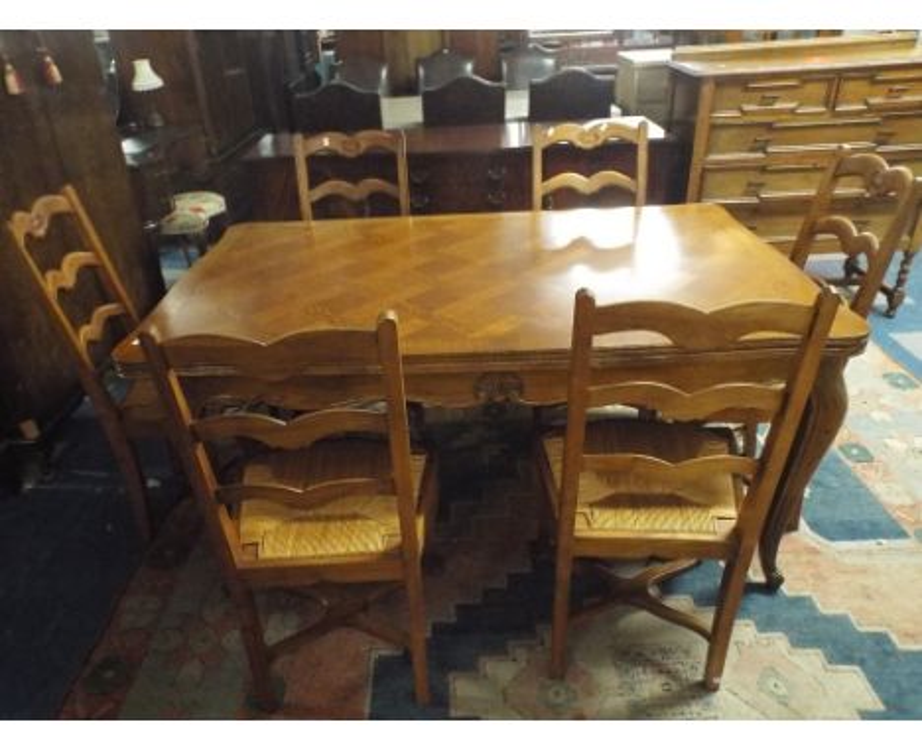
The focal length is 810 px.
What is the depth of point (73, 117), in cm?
273.2
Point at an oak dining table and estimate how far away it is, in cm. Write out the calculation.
Pixel: (511, 304)
Opposite edges: (186, 274), (865, 339)
Size in the image = sqrt((865 - 186)^2 + (339 - 274)^2) = 682 px
Physical size ≈ 160.9 cm
Distance = focal length * physical size / size in the image = 810 * 160.9 / 682 = 191.1 cm
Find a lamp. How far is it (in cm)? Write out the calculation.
Pixel: (148, 87)
Opposite edges: (142, 58), (156, 126)
Size in the image = sqrt((156 - 142)^2 + (126 - 58)^2) = 69 px
Physical size ≈ 33.9 cm
Distance = focal length * physical size / size in the image = 810 * 33.9 / 69 = 398.0 cm
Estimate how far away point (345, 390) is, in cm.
167.0
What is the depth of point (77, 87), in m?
2.747
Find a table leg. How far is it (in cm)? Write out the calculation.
Pixel: (804, 461)
Opposite edges: (767, 583), (842, 359)
Size in the image = sqrt((842 - 767)^2 + (583 - 359)^2) = 236 px
Physical size ≈ 52.3 cm
Distance = focal length * physical size / size in the image = 810 * 52.3 / 236 = 179.5 cm
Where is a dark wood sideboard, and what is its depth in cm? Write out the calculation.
Pixel: (463, 168)
Opposite edges: (251, 176), (684, 160)
Size in the image = sqrt((684 - 251)^2 + (176 - 160)^2) = 433 px
Physical size ≈ 176.8 cm
Distance = focal length * physical size / size in the image = 810 * 176.8 / 433 = 330.7 cm
